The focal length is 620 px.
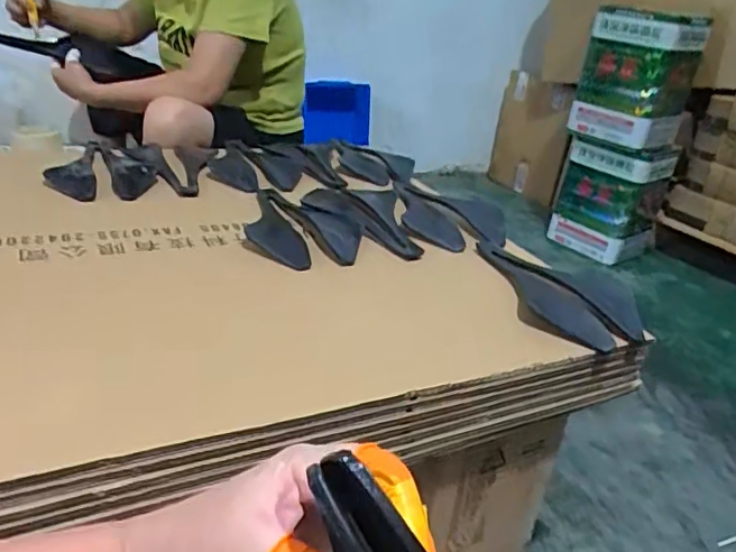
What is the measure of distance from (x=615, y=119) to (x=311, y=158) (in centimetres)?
98.5

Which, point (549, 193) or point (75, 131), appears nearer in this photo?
point (75, 131)

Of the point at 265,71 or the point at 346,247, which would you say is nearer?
the point at 346,247

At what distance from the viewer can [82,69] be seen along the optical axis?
3.553 ft

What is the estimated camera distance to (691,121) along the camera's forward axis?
5.938ft

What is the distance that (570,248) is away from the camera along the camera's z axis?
5.968ft

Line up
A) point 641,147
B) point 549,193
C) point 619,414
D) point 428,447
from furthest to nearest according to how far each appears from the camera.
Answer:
1. point 549,193
2. point 641,147
3. point 619,414
4. point 428,447

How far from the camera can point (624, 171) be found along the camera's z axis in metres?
1.607

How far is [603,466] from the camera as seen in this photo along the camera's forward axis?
1059mm

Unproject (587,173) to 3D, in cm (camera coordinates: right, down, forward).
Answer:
(62.0, -29.0, 176.2)

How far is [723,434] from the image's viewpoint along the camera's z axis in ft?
3.817

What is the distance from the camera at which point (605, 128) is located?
1.680 meters

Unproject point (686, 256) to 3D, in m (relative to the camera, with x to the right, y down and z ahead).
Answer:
(0.939, -0.058, 1.840)

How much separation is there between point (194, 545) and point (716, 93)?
1.903 m

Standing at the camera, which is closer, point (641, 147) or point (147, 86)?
point (147, 86)

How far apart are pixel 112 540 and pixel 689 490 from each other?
1.023 meters

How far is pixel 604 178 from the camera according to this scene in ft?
5.599

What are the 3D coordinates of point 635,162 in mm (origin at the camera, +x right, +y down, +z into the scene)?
(691, -294, 1609)

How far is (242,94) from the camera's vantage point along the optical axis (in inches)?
48.50

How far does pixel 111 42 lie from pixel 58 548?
4.513 feet

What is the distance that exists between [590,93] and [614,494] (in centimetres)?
112.6

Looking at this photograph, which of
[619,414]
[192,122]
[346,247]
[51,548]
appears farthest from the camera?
[619,414]

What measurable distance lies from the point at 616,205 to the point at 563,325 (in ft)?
3.880
